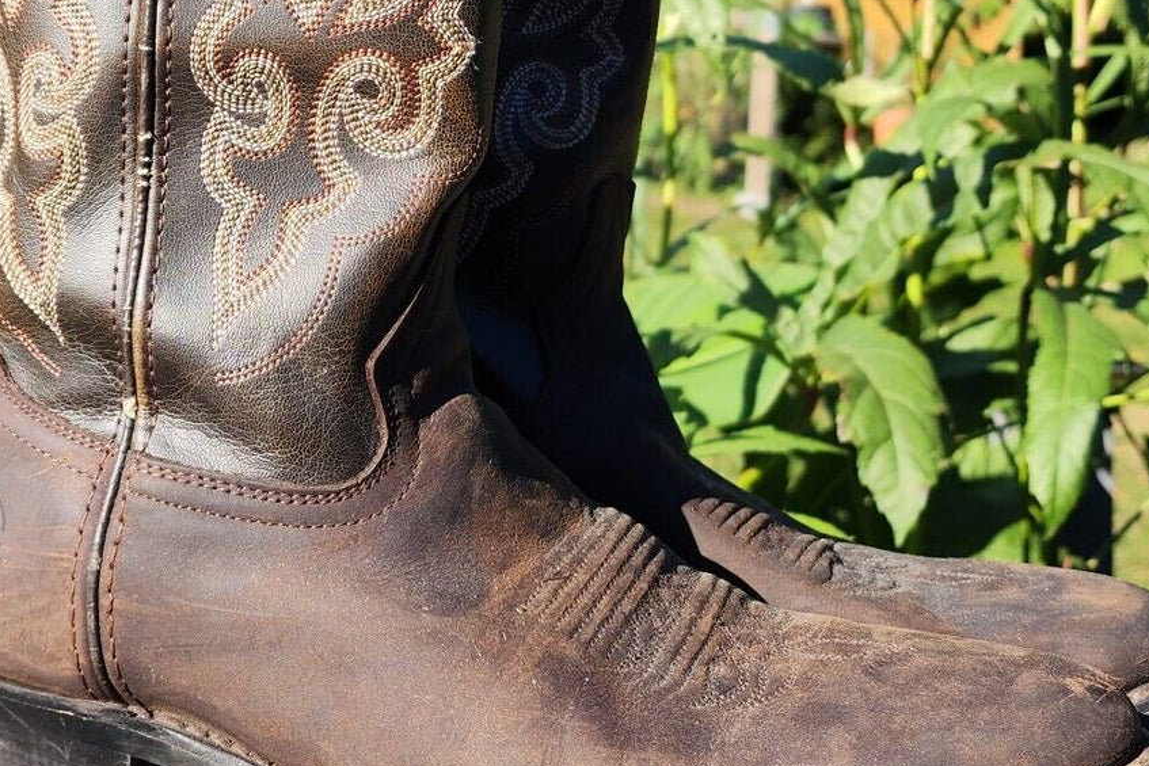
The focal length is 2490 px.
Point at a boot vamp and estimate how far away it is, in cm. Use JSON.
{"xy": [571, 686], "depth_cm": 57.2}
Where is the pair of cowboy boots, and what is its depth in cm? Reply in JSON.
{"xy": [379, 189], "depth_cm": 58.3}
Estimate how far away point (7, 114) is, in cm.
60.4
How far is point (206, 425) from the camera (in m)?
0.587
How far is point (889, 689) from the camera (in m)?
0.570
